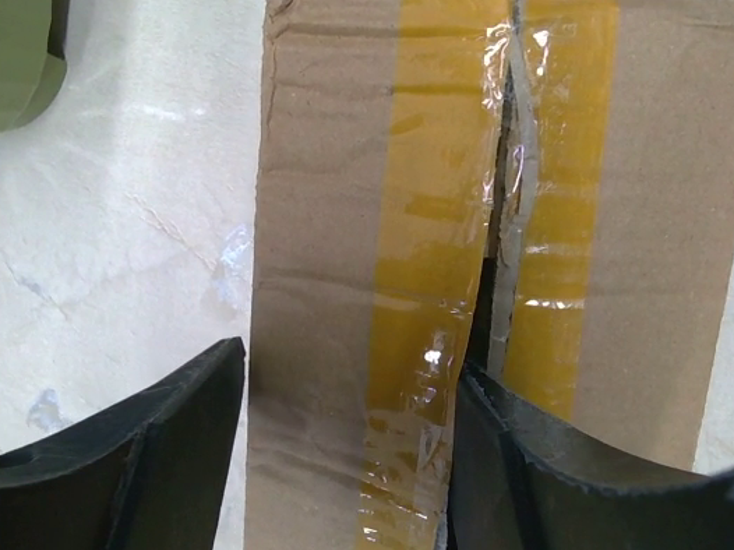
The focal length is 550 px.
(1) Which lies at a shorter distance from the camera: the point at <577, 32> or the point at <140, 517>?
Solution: The point at <140, 517>
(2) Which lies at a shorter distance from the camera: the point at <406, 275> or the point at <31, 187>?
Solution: The point at <406, 275>
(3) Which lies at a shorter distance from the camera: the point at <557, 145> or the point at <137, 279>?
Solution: The point at <557, 145>
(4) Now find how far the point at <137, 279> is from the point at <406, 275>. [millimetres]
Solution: 227 millimetres
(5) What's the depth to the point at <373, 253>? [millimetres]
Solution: 130 millimetres
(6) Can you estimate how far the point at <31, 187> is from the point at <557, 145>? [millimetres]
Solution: 299 millimetres
